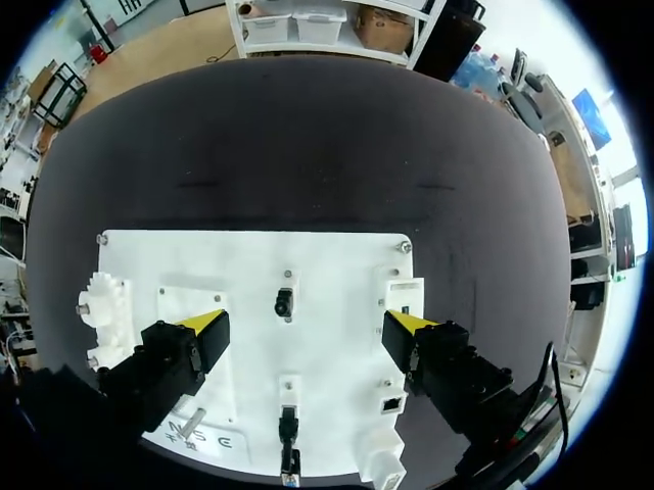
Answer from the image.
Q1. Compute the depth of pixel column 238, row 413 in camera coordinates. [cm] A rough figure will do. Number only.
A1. 13

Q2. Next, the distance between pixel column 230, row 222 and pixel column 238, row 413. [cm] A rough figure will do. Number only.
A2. 16

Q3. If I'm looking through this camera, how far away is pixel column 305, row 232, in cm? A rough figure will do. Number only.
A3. 15

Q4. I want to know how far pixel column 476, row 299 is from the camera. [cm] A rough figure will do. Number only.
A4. 16

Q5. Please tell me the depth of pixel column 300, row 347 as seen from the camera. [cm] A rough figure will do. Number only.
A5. 14

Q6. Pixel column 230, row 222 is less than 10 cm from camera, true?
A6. No

